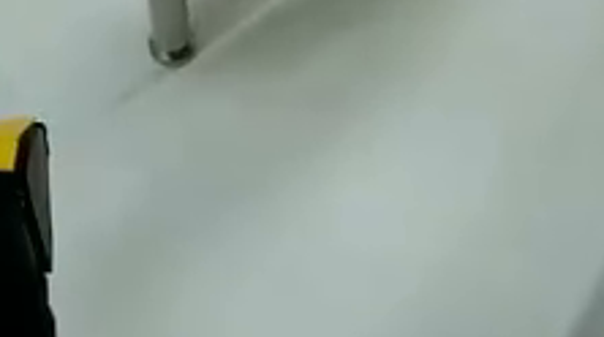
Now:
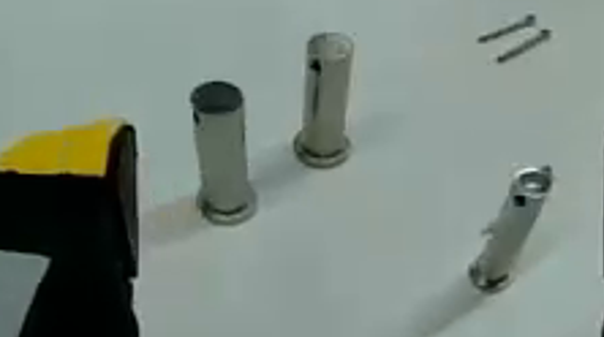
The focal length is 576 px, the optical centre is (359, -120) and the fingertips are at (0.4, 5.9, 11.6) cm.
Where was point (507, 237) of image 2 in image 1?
out of view
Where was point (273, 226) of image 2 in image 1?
out of view
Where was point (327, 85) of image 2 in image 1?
out of view
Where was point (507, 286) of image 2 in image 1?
[191, 59]
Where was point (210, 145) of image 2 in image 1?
out of view
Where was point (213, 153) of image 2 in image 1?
out of view
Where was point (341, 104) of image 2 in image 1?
out of view
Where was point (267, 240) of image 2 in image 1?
out of view
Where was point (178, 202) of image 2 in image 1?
out of view
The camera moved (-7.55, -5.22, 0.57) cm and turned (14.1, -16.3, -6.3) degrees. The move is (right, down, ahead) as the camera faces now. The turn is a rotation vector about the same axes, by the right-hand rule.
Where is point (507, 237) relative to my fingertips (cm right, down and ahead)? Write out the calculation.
Same point in image 1: out of view, so can't triangulate
Depth ≈ 17.2 cm
Right of the camera ≈ 5.3 cm
Down from the camera ≈ 12.8 cm
From the fingertips = (right, down, depth) − fingertips = (5.3, 12.8, 17.2) − (0.4, 5.9, 11.6) = (4.9, 6.9, 5.6) cm
Is that point where the fingertips would close? no
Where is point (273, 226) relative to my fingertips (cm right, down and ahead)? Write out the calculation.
Same point in image 1: out of view, so can't triangulate
Depth ≈ 20.7 cm
Right of the camera ≈ -3.6 cm
Down from the camera ≈ 14.5 cm
From the fingertips = (right, down, depth) − fingertips = (-3.6, 14.5, 20.7) − (0.4, 5.9, 11.6) = (-4.0, 8.6, 9.1) cm
Is that point where the fingertips would close? no
